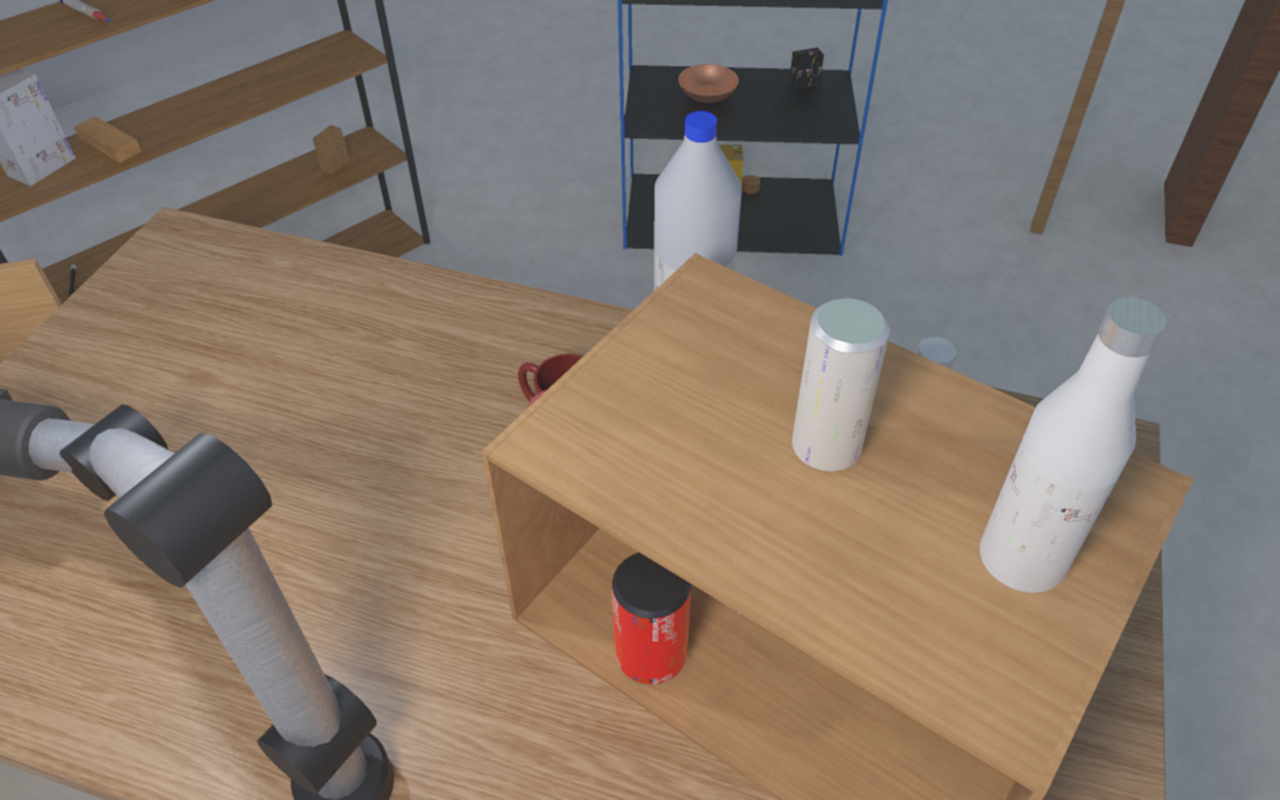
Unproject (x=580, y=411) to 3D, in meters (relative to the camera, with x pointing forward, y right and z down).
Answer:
(0.827, -0.047, 0.009)

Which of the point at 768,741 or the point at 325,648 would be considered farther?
the point at 325,648

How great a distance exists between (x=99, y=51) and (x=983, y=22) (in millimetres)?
2627

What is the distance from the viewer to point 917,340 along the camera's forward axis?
2.290 meters

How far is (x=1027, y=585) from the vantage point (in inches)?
27.85

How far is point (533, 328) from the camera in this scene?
1251 mm

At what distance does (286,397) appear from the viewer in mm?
1177

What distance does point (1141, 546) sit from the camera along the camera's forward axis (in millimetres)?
738

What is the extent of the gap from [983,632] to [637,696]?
1.131 ft

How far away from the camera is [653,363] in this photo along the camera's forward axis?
2.831 feet

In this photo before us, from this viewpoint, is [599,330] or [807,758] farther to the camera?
[599,330]

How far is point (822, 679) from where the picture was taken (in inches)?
36.74

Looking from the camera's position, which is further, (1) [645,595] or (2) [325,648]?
(2) [325,648]

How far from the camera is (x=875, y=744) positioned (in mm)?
892

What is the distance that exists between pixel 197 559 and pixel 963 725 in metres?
0.467

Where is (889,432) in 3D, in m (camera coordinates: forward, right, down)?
(0.811, 0.195, 0.025)

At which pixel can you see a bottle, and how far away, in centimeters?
[1071,455], 61.2 centimeters

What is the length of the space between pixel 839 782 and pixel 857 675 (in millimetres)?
246
